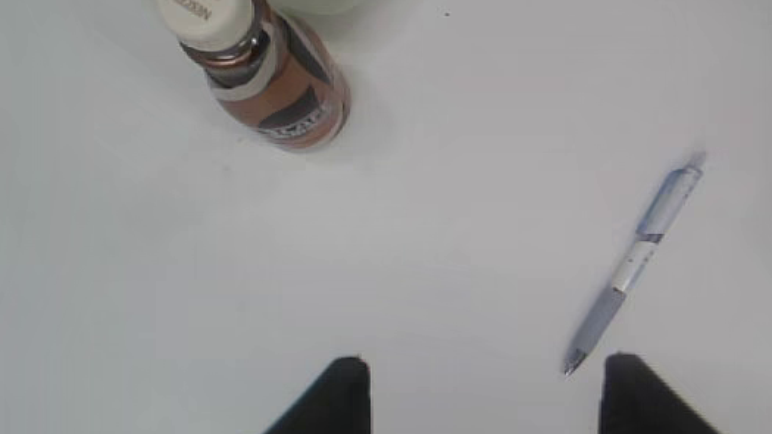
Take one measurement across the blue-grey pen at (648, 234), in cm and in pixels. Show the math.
Real span: about 14.4 cm
Opposite edges: (565, 371), (695, 158)
Span in pixels = sqrt((695 - 565)^2 + (371 - 158)^2) = 250 px
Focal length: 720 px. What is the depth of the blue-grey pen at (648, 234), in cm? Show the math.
Depth = focal length * real span / span in pixels = 720 * 14.4 / 250 = 41.5 cm
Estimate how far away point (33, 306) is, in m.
0.42
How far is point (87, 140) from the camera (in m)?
0.42
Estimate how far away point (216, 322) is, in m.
0.41
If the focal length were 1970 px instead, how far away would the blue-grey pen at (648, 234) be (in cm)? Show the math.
Depth = focal length * real span / span in pixels = 1970 * 14.4 / 250 = 113.5 cm
